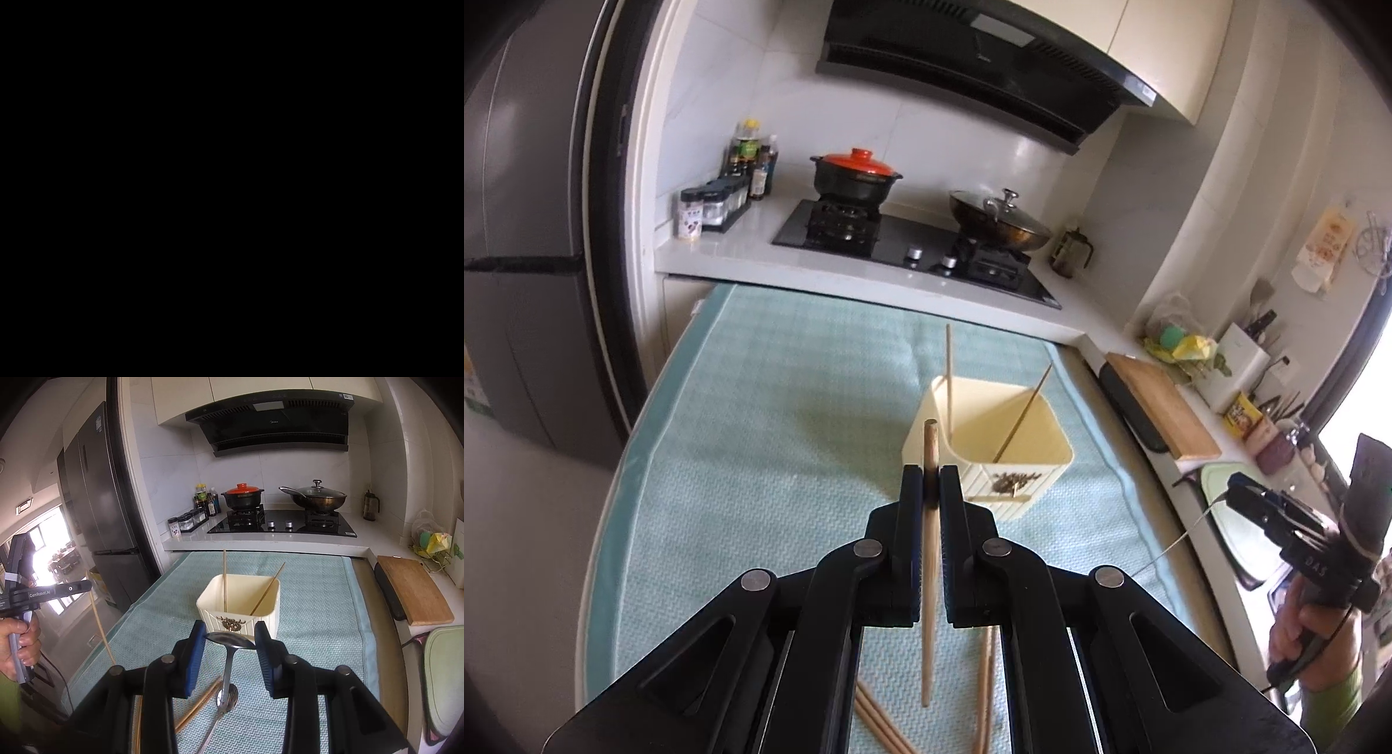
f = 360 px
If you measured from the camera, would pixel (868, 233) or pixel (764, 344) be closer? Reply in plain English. Pixel (764, 344) is nearer the lens.
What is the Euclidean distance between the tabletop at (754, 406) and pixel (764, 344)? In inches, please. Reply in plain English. Best guess: 5.6 in.
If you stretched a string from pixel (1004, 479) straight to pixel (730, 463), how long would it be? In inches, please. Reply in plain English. Just about 12.2 in.
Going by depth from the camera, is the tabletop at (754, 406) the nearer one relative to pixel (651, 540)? no
